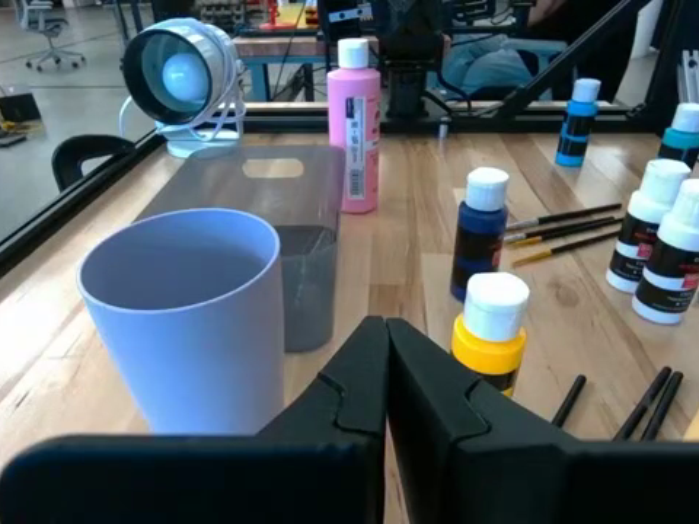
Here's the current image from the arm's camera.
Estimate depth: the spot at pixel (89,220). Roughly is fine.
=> About 50 cm
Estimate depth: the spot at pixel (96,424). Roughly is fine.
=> About 27 cm
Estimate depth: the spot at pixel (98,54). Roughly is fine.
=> About 518 cm
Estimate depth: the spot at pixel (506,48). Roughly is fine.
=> About 202 cm
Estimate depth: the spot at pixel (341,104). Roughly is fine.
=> About 44 cm
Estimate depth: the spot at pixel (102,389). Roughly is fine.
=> About 29 cm
